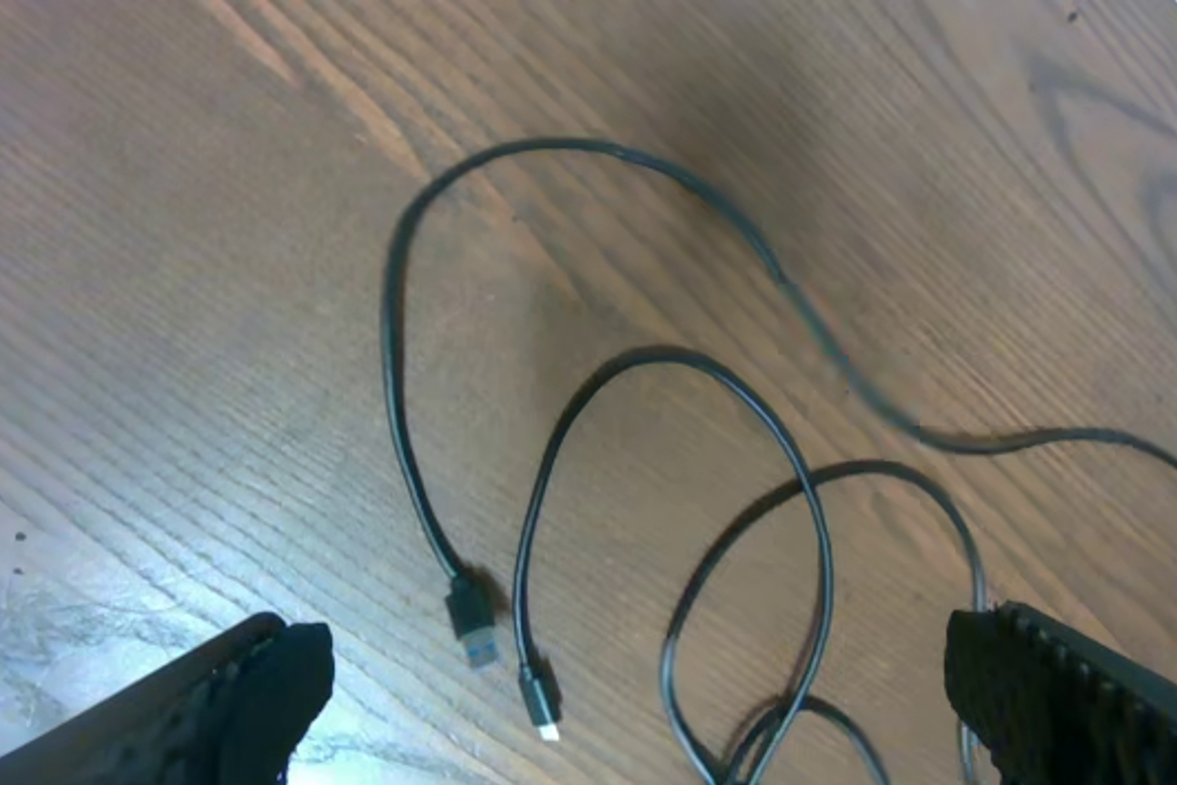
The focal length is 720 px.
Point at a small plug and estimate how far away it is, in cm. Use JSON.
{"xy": [471, 608], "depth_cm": 28.4}
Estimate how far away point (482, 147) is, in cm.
29.3
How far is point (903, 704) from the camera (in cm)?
34.0
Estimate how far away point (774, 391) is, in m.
0.326
